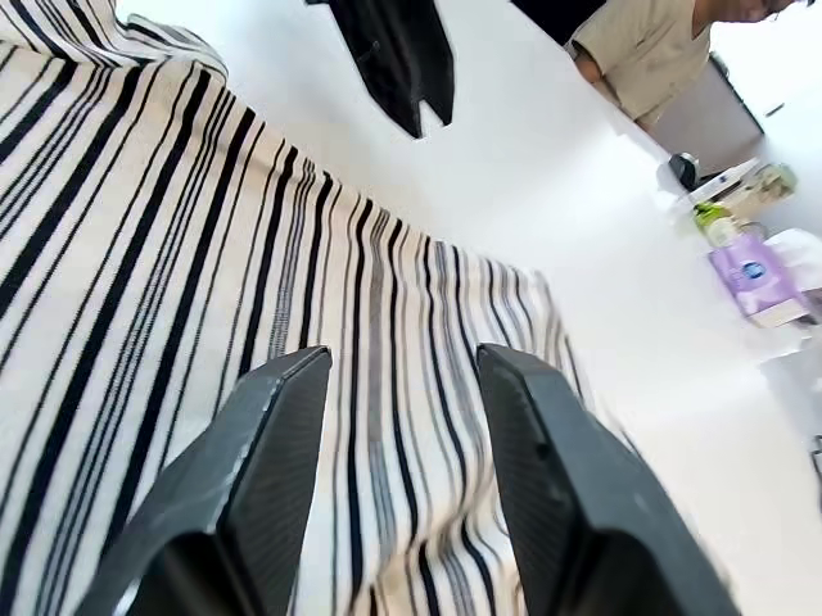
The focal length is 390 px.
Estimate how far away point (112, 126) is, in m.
0.150
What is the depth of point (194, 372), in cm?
12.6
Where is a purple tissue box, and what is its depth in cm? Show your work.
Location: (763, 289)
Opposite edges: (733, 241), (784, 323)
Apparent span = √((784 - 733)² + (323 - 241)²) = 97 px
Physical span ≈ 14.6 cm
Distance = focal length × physical span / apparent span = 390 × 14.6 / 97 = 58.7 cm
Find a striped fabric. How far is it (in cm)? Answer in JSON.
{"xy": [181, 250], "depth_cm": 14.3}
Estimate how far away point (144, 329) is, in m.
0.124
